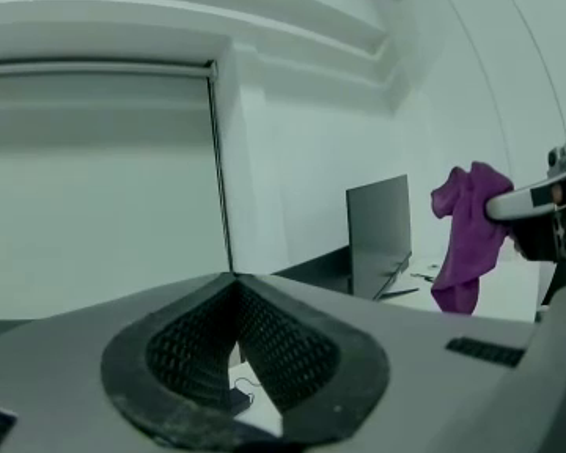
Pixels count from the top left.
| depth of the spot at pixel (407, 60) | 43 inches |
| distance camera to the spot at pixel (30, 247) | 20 inches |
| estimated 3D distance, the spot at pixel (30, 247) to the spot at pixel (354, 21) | 65 inches |
